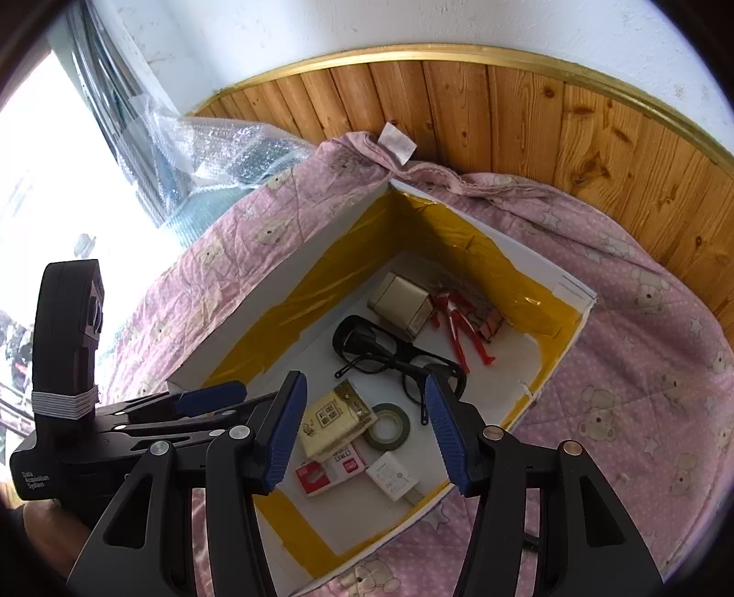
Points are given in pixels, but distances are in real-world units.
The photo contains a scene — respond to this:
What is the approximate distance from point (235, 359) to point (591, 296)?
1.064 ft

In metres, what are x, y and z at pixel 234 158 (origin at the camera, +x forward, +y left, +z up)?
(0.581, 0.319, 0.361)

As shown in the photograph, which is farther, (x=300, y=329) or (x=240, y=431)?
(x=300, y=329)

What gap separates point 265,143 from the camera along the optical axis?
54.6 centimetres

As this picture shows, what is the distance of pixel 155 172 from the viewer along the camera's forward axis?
712mm

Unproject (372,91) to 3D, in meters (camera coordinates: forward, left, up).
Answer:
(0.350, -0.014, 0.332)

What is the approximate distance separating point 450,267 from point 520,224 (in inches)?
4.94

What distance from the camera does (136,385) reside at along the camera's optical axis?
394 mm

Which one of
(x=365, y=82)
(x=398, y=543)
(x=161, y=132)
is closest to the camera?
(x=398, y=543)

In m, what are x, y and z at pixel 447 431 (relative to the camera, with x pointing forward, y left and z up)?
(0.086, -0.028, -0.043)

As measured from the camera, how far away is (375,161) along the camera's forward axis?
45.6 centimetres

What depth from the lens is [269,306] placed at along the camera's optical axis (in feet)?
0.868

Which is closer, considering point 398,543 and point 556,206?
point 398,543

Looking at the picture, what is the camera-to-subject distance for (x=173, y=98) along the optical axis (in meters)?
0.530

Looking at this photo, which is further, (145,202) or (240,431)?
(145,202)

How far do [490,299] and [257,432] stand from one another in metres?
0.269

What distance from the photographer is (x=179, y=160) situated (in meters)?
0.650

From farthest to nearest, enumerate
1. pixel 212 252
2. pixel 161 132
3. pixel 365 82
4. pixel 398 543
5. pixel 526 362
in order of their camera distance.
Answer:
1. pixel 161 132
2. pixel 212 252
3. pixel 365 82
4. pixel 526 362
5. pixel 398 543

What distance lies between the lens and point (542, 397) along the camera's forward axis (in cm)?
23.3

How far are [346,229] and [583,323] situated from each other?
0.225 meters

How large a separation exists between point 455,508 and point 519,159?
40.4 cm

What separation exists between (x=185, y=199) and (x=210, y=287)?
0.547 m

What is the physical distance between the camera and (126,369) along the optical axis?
0.429 m
